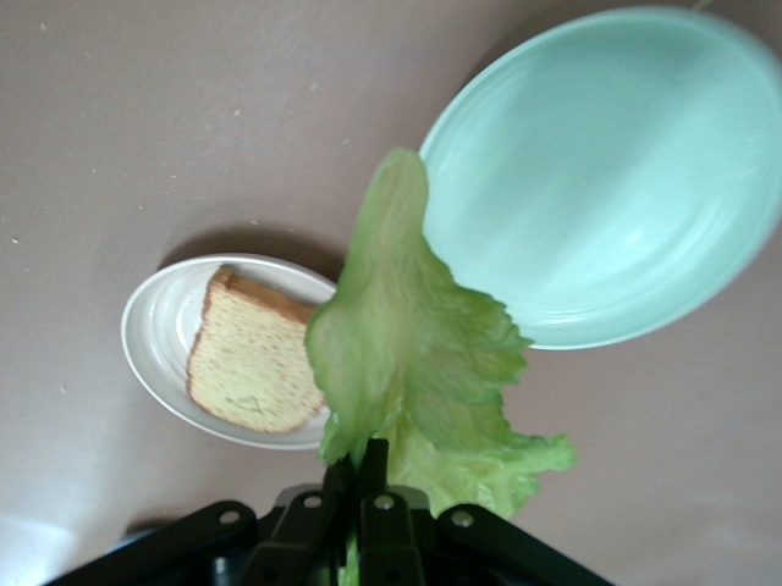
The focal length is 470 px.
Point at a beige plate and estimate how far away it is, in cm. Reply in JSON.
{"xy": [153, 330], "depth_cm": 34.5}
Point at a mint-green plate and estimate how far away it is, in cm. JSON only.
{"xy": [611, 183], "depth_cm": 26.8}
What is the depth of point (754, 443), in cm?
40.9
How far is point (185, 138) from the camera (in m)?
0.273
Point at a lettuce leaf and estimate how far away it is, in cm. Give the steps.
Position in the image: (409, 368)
Opposite edges: (329, 406), (501, 304)
Size in the image = √((501 − 329)² + (406 − 304)²) = 200 px
Actual size ≈ 6.0 cm
Distance from the camera = focal length × actual size ÷ size in the image = 470 × 6.0 ÷ 200 = 14.1 cm
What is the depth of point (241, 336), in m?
0.331
